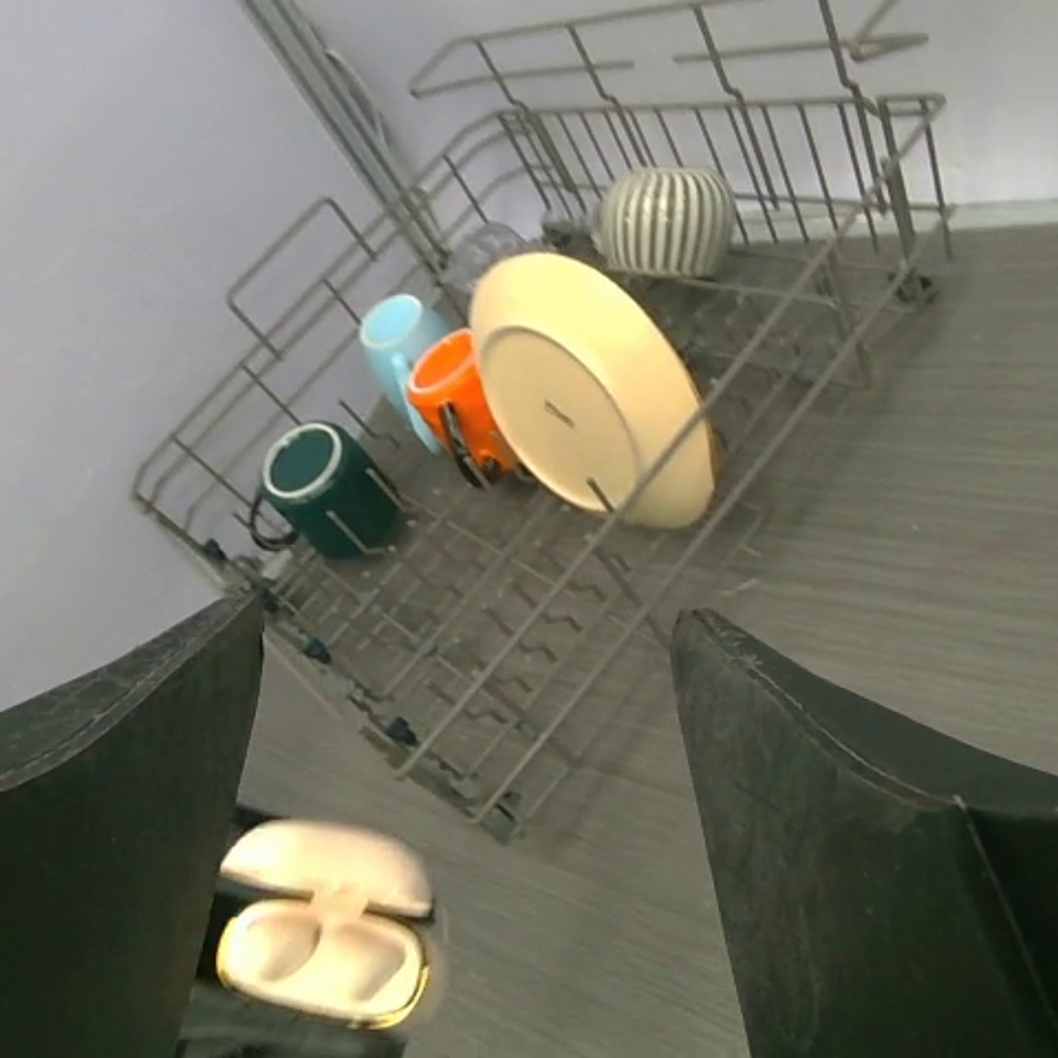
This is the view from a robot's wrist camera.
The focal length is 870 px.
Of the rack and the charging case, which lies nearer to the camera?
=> the charging case
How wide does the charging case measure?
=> about 4.6 cm
